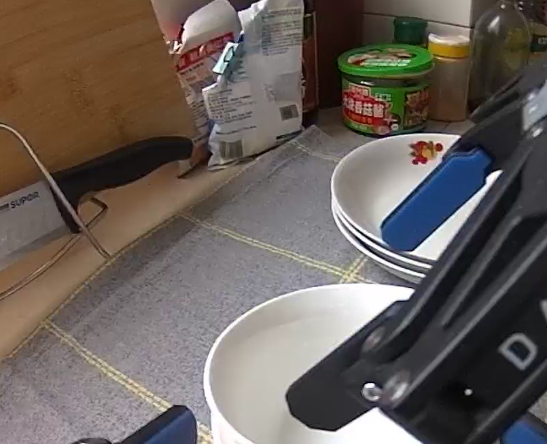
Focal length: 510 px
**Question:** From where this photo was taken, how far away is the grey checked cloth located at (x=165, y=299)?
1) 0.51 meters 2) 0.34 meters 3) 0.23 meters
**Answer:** 2

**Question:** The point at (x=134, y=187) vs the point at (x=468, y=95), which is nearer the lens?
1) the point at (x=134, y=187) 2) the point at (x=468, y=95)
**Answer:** 1

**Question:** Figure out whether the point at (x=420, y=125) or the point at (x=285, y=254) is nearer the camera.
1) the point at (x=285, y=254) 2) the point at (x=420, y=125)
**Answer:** 1

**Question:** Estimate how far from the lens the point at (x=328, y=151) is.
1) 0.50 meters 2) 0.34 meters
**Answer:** 1

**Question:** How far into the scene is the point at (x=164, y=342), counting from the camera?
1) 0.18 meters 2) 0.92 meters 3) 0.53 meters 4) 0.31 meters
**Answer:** 4

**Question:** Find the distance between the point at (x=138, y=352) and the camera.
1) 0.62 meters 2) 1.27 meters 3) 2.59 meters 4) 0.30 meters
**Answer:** 4

